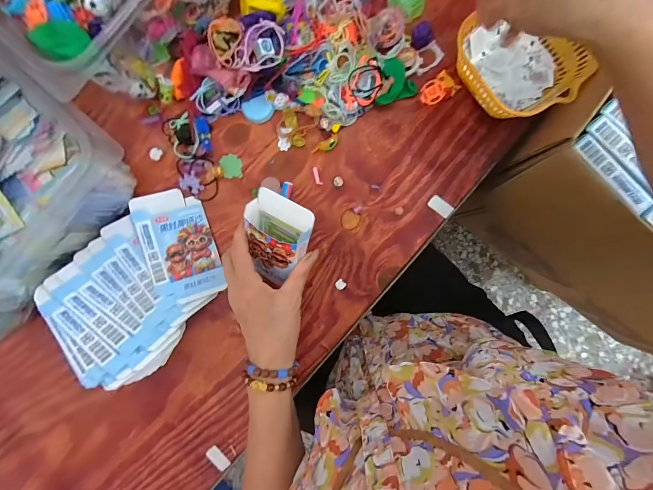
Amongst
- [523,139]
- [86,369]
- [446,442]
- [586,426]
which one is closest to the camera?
[586,426]

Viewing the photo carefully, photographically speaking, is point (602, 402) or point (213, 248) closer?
point (602, 402)

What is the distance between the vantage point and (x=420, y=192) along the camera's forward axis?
40.3cm

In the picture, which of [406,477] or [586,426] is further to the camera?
[406,477]

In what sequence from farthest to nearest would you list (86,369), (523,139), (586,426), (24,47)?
(523,139), (86,369), (24,47), (586,426)

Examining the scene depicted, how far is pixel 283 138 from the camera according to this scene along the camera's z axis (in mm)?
409

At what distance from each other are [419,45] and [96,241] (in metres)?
0.485

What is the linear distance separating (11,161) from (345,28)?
43.7 cm

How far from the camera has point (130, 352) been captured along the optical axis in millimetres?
361

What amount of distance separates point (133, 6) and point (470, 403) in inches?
18.17

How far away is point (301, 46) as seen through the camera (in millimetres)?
381

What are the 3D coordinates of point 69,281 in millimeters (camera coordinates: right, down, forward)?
(-306, 43, 365)

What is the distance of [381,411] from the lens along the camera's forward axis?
0.941 ft

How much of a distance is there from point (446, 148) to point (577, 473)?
0.352 meters

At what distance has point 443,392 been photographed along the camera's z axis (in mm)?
238

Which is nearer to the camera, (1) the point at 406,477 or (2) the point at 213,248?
(1) the point at 406,477

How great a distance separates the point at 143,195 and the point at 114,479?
0.378 meters

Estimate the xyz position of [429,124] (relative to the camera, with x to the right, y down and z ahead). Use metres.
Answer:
(0.136, -0.158, 0.403)

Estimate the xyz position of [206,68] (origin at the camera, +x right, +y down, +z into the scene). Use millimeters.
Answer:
(-153, -225, 391)

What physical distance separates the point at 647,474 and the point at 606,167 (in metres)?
0.267

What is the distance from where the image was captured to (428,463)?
215 millimetres

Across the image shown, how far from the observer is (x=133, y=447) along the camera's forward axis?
1.322 ft

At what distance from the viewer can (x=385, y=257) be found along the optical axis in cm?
40.1
